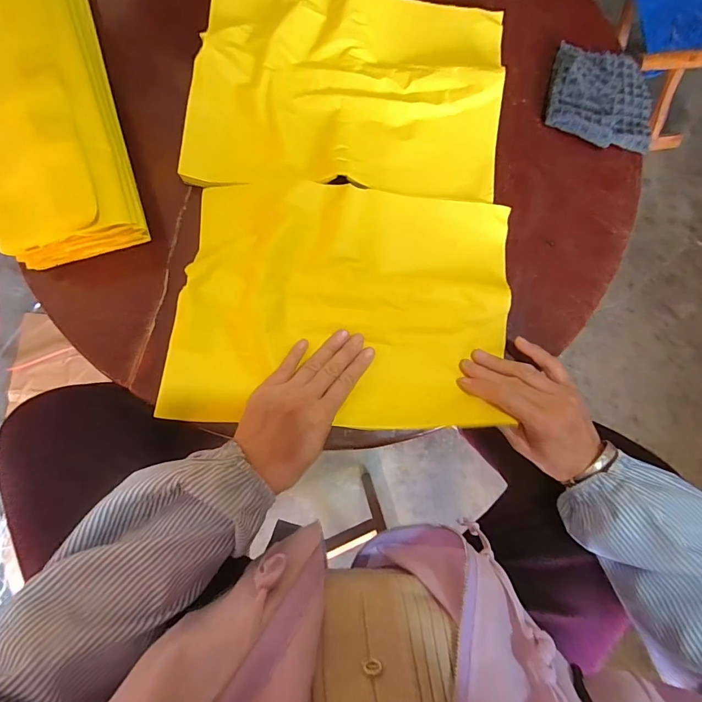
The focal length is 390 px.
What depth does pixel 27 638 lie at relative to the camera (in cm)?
23.7

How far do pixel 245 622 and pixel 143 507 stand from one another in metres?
0.140

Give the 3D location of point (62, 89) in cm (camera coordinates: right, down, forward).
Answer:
(-28.3, -25.6, 38.5)

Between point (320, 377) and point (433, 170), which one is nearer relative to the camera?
point (320, 377)

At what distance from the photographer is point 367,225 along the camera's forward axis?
1.390 ft

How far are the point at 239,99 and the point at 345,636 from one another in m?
0.502

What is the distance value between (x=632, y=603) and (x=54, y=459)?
1.936ft

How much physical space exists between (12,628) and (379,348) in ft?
1.125

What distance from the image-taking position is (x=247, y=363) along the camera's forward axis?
0.410 meters

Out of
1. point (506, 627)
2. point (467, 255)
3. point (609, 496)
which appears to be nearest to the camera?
point (506, 627)

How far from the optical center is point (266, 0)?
17.73 inches

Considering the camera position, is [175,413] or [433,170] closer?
[175,413]

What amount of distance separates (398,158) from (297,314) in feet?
0.706

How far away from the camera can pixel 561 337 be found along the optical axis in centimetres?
43.5

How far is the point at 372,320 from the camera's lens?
1.389ft

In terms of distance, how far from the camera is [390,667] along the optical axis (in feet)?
0.729

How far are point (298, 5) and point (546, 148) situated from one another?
330mm

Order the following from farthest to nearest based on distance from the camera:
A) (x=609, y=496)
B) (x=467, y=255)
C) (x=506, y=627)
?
(x=467, y=255), (x=609, y=496), (x=506, y=627)

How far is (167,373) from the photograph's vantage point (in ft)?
1.281

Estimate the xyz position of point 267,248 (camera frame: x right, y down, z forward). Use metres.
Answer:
(-0.088, -0.109, 0.417)

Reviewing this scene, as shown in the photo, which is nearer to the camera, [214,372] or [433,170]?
[214,372]

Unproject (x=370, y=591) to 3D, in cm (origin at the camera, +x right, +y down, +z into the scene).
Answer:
(1.3, 15.9, 25.9)

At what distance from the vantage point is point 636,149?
0.470m
